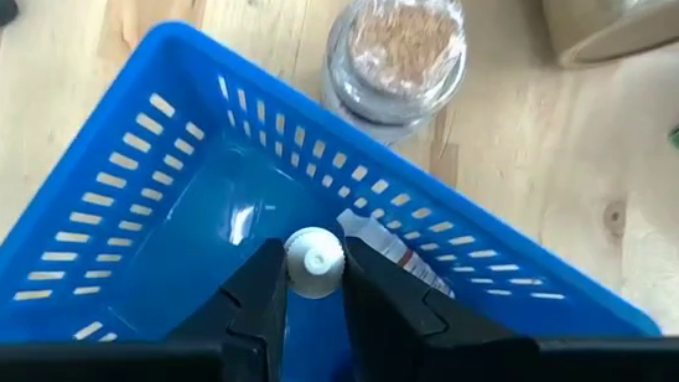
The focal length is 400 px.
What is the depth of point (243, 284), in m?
0.077
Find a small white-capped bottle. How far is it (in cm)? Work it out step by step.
Location: (315, 259)
Edge pixels: (312, 228), (319, 298)
Size in the image = sqrt((319 - 312)^2 + (298 - 228)^2) = 70 px
Physical size: about 1.7 cm
Distance = focal length * physical size / size in the image = 400 * 1.7 / 70 = 9.7 cm
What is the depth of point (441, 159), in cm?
15.8
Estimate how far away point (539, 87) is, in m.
0.159
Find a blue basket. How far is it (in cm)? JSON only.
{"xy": [136, 230], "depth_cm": 15.3}
